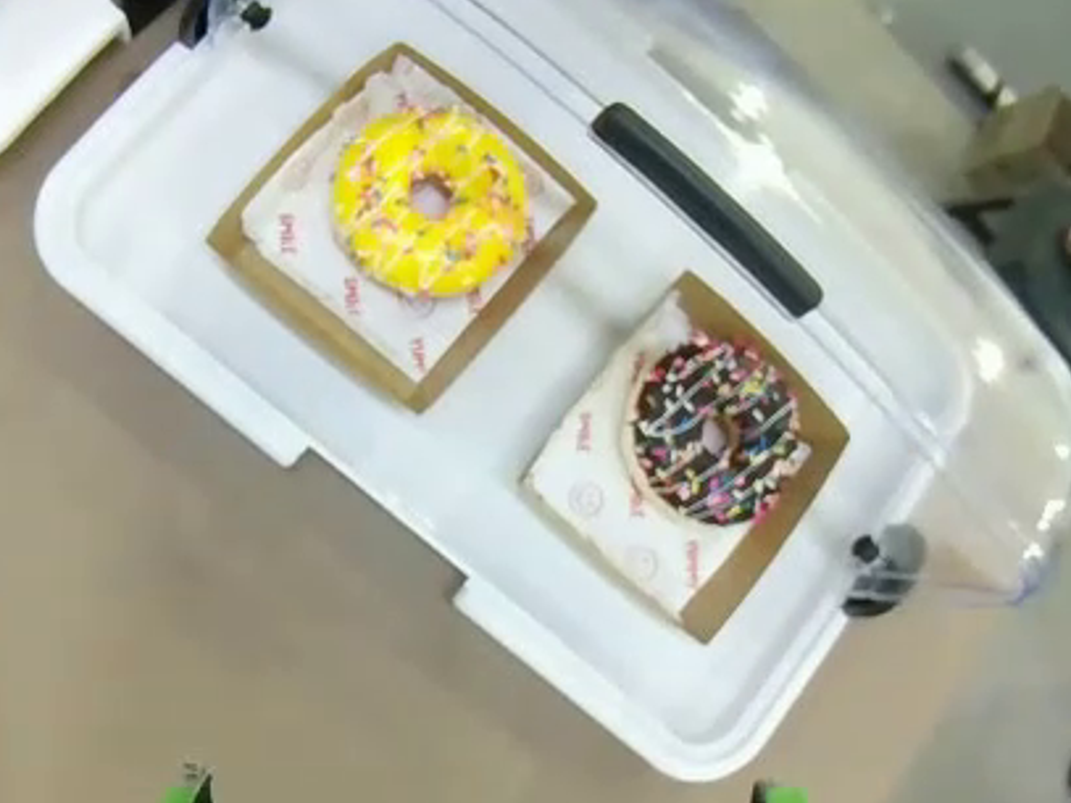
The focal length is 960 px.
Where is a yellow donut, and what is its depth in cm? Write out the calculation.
Location: (414, 151)
Edge pixels: (334, 210), (523, 197)
Span in pixels = √((523 - 334)² + (210 - 197)²) = 189 px
Actual span ≈ 9.0 cm
Depth = focal length × actual span / span in pixels = 960 × 9.0 / 189 = 45.7 cm
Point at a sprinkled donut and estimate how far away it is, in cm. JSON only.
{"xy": [711, 419], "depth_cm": 46.3}
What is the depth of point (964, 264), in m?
0.340
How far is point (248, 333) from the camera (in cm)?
43.9
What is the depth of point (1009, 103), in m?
1.544
